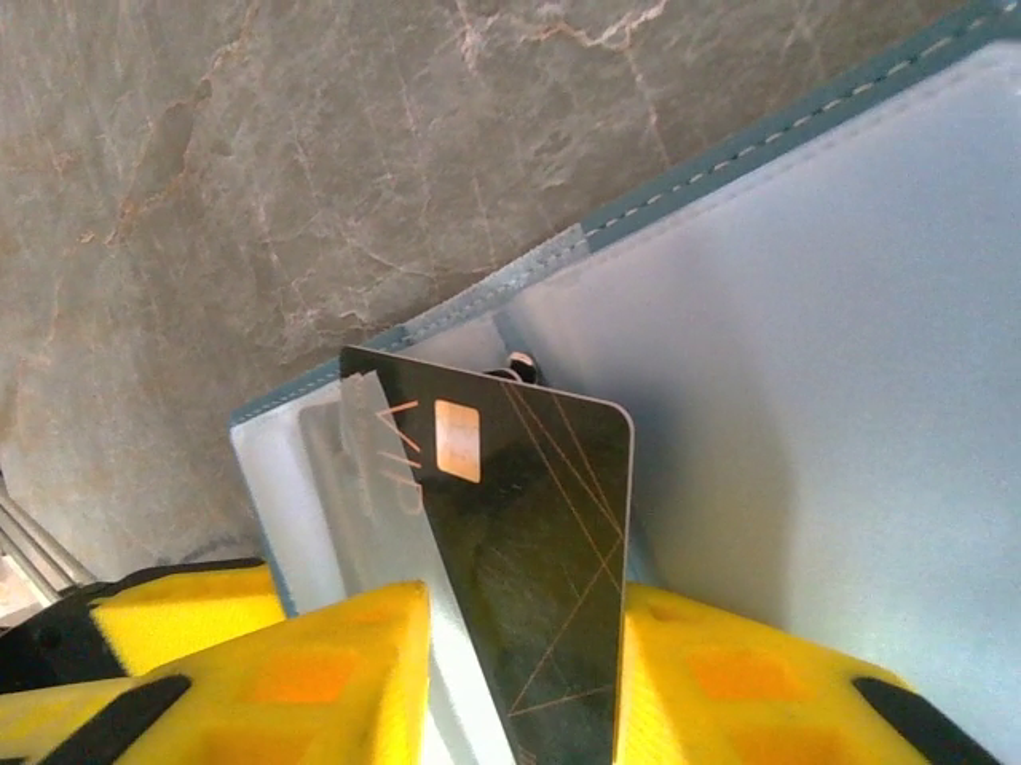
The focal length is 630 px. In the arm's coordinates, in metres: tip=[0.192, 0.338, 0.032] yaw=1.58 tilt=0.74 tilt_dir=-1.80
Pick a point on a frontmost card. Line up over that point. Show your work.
Frontmost card: pixel (519, 466)
Going straight down, the gripper lands at: (519, 611)
Gap right in the picture ≈ 0.003 m
Gap up in the picture ≈ 0.026 m
Picture right, in the arm's axes = (cos(yaw), sin(yaw)) = (cos(1.58), sin(1.58)) = (-0.009, 1.000)
Picture up, in the arm's axes = (-sin(yaw), cos(yaw)) = (-1.000, -0.009)
Move = gap right × picture right + gap up × picture up = 0.003 × (-0.009, 1.000) + 0.026 × (-1.000, -0.009) = (-0.026, 0.003) m
Goal = tip + move = (0.192, 0.338) + (-0.026, 0.003) = (0.166, 0.341) m
Distance to move = √((-0.026)² + 0.003²) = 0.026 m
Lined up to begin with (within 0.02 m)? 0.026 ≥ 0.02, so no
